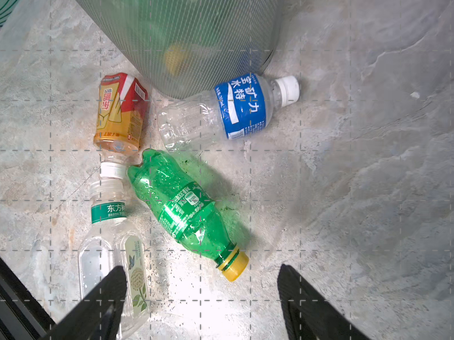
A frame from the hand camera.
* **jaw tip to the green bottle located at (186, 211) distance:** 9.8 cm.
